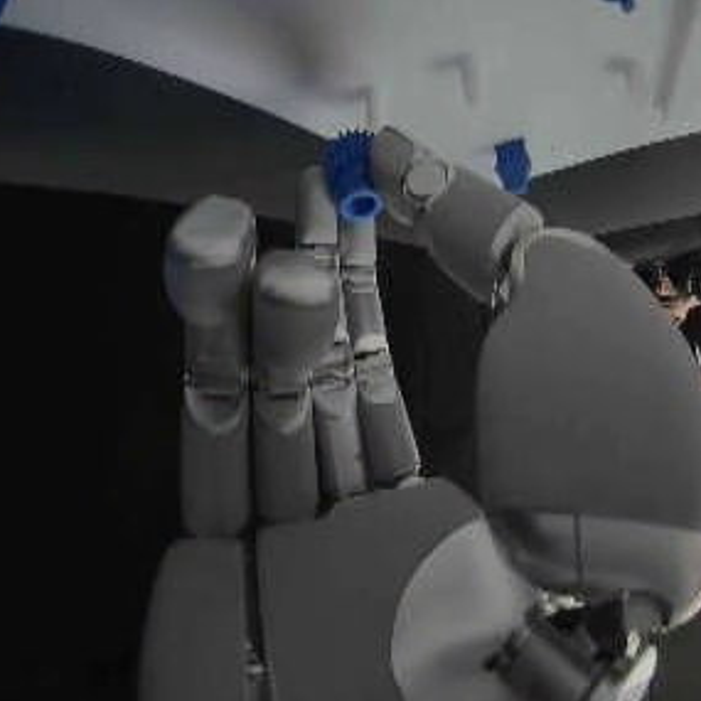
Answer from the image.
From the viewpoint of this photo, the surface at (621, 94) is 4.0 inches away.
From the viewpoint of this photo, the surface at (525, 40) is 3.3 inches away.
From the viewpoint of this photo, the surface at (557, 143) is 6.3 inches away.
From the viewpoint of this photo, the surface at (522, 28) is 3.1 inches away.
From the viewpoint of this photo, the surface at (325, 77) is 4.3 inches away.
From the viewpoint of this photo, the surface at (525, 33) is 3.2 inches away.
